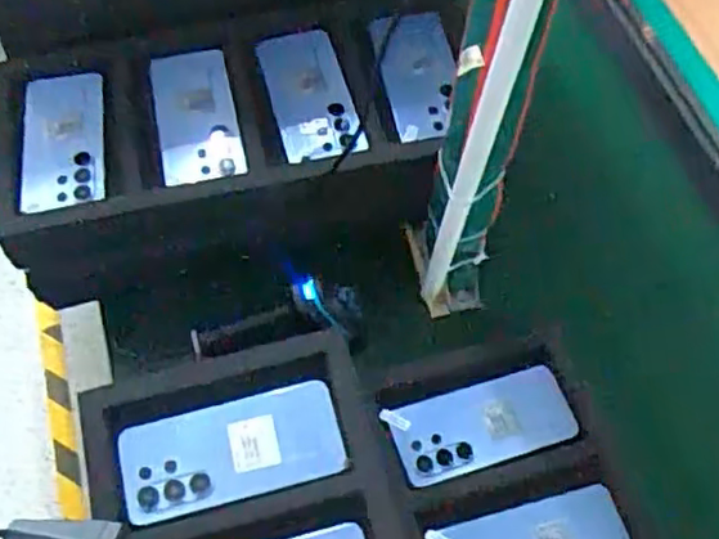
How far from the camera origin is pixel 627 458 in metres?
0.754

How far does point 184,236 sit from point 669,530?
50.8 centimetres

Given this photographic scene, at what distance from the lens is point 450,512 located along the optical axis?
0.741m

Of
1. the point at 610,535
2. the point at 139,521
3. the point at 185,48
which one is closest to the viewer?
the point at 139,521

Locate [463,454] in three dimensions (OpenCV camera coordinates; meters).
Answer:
(0.097, 0.173, 0.759)

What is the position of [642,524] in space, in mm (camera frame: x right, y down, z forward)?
(251, 227, 726)

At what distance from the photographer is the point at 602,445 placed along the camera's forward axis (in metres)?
0.762

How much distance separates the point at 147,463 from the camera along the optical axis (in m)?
0.619

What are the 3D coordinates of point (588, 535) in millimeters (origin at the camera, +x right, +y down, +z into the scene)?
(203, 237, 725)

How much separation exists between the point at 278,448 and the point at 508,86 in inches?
12.98

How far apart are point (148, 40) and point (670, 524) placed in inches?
26.52

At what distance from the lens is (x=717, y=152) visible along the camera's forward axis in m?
0.430

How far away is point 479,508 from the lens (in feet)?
2.422

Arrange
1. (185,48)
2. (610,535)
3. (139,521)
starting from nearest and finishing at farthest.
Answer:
(139,521) → (610,535) → (185,48)

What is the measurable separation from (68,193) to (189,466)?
28.9cm

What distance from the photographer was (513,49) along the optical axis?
595 mm

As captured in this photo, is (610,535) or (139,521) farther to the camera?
(610,535)

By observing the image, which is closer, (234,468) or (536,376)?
(234,468)

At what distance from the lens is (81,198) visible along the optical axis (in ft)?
2.448

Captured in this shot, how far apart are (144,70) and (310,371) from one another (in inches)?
14.64

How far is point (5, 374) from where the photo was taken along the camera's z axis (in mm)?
1532

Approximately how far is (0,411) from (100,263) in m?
0.910

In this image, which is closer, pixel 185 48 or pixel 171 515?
pixel 171 515
